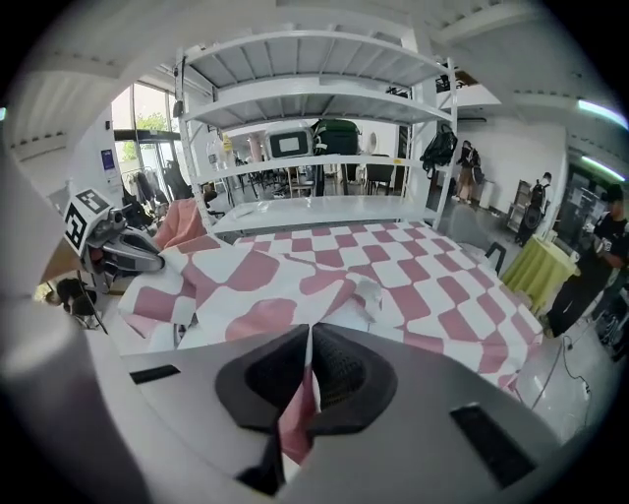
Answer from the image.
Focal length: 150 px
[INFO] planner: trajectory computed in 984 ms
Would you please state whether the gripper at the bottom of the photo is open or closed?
The gripper appears closed, with the tips of its jaws brought together.

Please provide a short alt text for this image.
Gripper's view of a checkered cloth before white shelving

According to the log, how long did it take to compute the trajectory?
The trajectory was computed in 984 ms.

Can you see whether the tablecloth at (393, 267) or the shelf rack at (314, 158) is farther from the camera? Answer in a sentence.
The farther one is the shelf rack.

What's the depth of the point at (201, 227) in this frame? Round it. Tell me briefly.
133 cm or so.

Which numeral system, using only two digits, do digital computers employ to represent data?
The binary system

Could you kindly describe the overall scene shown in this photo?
The photo is a wide fisheye view of a bright indoor space, with a dark-jawed gripper in the foreground and a pink and white checkered cloth spread out ahead of it. A tall white shelf rack stands behind the cloth, and another gripper bearing a black and white marker is visible on the left. Several people, chairs and a table with a yellow-green cover can be seen in the background.

Which is the closer of the two, the point at (287, 232) or the point at (260, 158)? Answer in a sentence.
That would be the point at (287, 232).

Estimate how far from the lens the point at (194, 224) is. Round it. Tell me briefly.
Roughly 121 cm.

